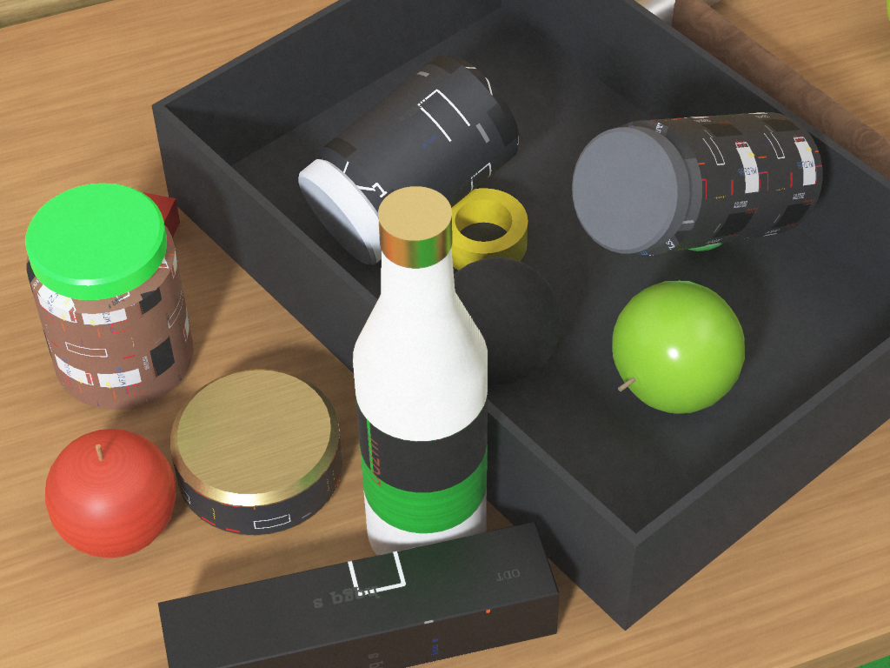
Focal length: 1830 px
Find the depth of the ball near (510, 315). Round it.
92 cm
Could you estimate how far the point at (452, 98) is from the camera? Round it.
98 cm
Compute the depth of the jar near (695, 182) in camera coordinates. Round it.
87 cm
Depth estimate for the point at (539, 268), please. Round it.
102 cm
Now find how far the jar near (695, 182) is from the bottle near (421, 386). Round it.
18 cm
